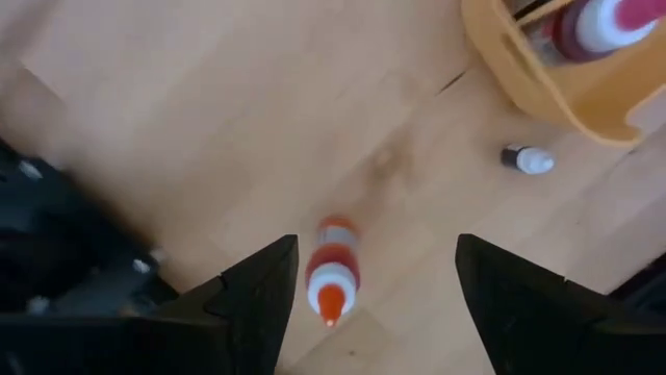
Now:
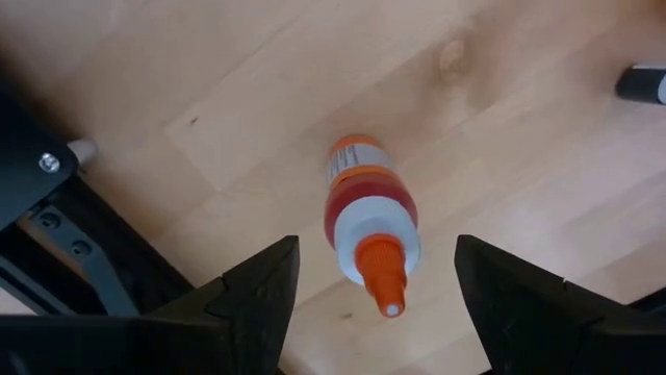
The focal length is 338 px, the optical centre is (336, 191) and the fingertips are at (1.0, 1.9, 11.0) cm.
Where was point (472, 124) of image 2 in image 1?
[410, 198]
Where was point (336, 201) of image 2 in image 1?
[312, 266]
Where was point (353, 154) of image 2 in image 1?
[325, 234]
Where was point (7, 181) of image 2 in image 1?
[114, 281]
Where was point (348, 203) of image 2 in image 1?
[316, 267]
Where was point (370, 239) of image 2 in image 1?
[326, 287]
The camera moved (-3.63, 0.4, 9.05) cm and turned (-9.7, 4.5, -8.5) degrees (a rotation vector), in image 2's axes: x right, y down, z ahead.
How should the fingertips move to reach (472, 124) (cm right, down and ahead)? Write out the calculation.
Match in image 1: (410, 198)
Lens distortion: small
With the camera's turn undone = (410, 198) rotated by (9.7, -4.5, 8.5) degrees = (386, 150)
Disparity in x = 386 − 472 = -86 px
Pixels from centre = 386 − 336 = 50 px
Depth = (focal length × move right − pixels from centre × move ahead) ÷ disparity = (338 × (-3.63) − 50 × 9.05) ÷ (-86) = (-1226.94 − 452.5) ÷ (-86) = -1679.44 ÷ (-86) = 19.5 cm
Right of the camera = (x − centre x) × depth ÷ focal length = (472 − 336) × 19.5 ÷ 338 = 7.8 cm
Down from the camera = (y − centre y) × depth ÷ focal length = (124 − 191) × 19.5 ÷ 338 = -3.9 cm
Offset = (right, down, depth) − fingertips = (7.8, -3.9, 19.5) − (1.0, 1.9, 11.0) = (6.8, -5.8, 8.5) cm
Between the fingers? no
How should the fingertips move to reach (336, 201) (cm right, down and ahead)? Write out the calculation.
Match in image 1: (312, 266)
Lens distortion: small
With the camera's turn undone = (312, 266) rotated by (9.7, -4.5, 8.5) degrees = (279, 202)
Disparity in x = 279 − 336 = -57 px
Pixels from centre = 279 − 336 = -57 px
Depth = (focal length × move right − pixels from centre × move ahead) ÷ disparity = (338 × (-3.63) − (-57) × 9.05) ÷ (-57) = (-1226.94 − (-515.85)) ÷ (-57) = -711.09 ÷ (-57) = 12.5 cm
Right of the camera = (x − centre x) × depth ÷ focal length = (336 − 336) × 12.5 ÷ 338 = 0.0 cm
Down from the camera = (y − centre y) × depth ÷ focal length = (201 − 191) × 12.5 ÷ 338 = 0.4 cm
Offset = (right, down, depth) − fingertips = (0.0, 0.4, 12.5) − (1.0, 1.9, 11.0) = (-1.0, -1.5, 1.5) cm
Between the fingers? no
